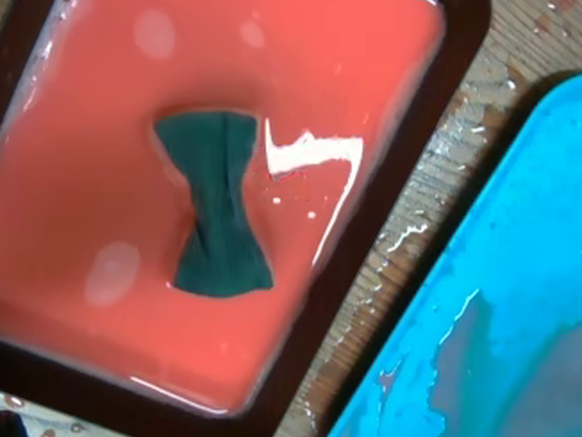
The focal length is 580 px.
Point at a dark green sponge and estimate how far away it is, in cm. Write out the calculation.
Position in the image: (207, 138)
Endpoints: (204, 113), (223, 297)
Span in the image = √((223 − 204)² + (297 − 113)²) = 185 px
True span ≈ 8.8 cm
Distance from the camera = focal length × true span / span in the image = 580 × 8.8 / 185 = 27.6 cm
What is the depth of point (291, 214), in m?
0.308
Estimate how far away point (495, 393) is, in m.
0.355
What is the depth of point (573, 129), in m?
0.327
